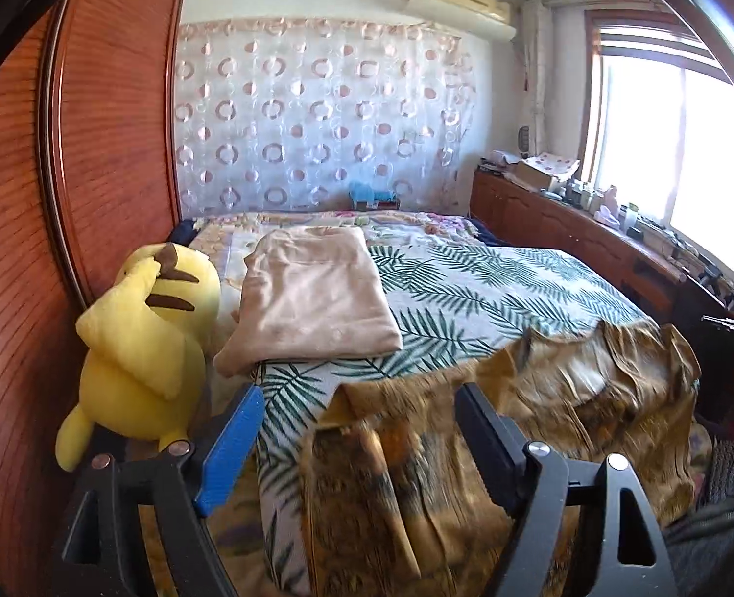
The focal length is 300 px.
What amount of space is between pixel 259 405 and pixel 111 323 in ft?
1.092

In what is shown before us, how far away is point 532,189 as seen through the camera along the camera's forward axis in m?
1.683

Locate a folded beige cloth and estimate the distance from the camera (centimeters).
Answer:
[312,300], 32.1 centimeters

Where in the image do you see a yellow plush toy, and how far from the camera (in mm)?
(141,345), 305 mm

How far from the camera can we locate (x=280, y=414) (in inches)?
8.64

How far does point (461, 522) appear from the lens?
14.3 centimetres

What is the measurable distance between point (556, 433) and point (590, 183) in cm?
221.9

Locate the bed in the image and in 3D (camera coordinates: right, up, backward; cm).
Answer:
(488,295), at (17.2, 0.5, -40.3)

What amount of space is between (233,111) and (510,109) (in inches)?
83.38

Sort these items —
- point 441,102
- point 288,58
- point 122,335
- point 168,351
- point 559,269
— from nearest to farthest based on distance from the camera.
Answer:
point 122,335
point 168,351
point 559,269
point 288,58
point 441,102

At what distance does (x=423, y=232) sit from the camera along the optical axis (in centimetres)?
133.9

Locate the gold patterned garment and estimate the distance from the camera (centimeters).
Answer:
(538, 413), 20.3 centimeters

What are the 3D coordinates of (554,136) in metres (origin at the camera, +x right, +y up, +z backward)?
(1.418, 1.239, -1.725)

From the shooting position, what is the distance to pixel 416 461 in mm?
181

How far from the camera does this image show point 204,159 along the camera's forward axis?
1656 mm

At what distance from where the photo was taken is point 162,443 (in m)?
0.337

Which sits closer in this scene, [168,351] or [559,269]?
[168,351]

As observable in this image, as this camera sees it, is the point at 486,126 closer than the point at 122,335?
No

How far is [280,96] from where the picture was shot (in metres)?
1.582

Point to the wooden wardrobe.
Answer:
[72,178]

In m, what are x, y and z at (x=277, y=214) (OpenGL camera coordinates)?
(-0.417, 0.397, -1.349)

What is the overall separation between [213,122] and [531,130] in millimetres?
2277
